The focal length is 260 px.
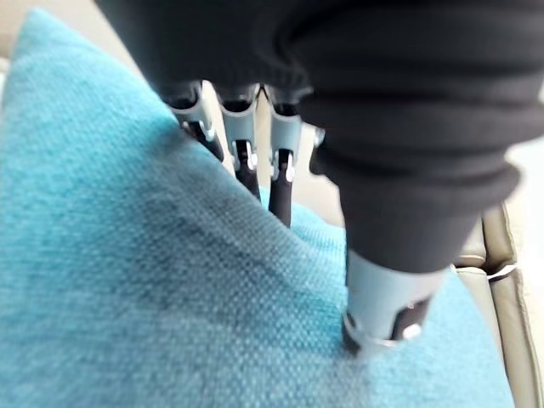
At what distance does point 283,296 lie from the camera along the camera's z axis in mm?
99

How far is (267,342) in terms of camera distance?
88mm

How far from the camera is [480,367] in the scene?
125mm

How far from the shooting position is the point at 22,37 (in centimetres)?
12.7

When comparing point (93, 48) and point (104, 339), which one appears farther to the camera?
point (93, 48)

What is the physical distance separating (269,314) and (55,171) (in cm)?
9.5

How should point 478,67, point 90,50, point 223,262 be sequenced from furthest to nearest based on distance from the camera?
point 90,50 > point 223,262 > point 478,67

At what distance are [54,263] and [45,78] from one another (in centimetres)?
8.7

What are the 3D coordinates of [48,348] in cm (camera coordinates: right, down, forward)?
(-6.6, 3.9, 7.3)

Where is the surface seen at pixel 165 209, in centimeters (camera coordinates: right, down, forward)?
(-4.3, -0.1, 9.8)

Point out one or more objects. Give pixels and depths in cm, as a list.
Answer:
- cushion (127, 280): 8.4 cm

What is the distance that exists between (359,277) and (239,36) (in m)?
0.069

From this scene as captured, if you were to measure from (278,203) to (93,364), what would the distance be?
112 mm

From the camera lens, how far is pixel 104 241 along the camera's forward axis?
0.087 m

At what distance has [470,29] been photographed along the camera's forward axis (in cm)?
3.6

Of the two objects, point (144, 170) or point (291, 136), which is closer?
point (144, 170)

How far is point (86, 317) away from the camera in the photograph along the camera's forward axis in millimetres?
77

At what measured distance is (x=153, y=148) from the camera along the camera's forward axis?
10.9 centimetres
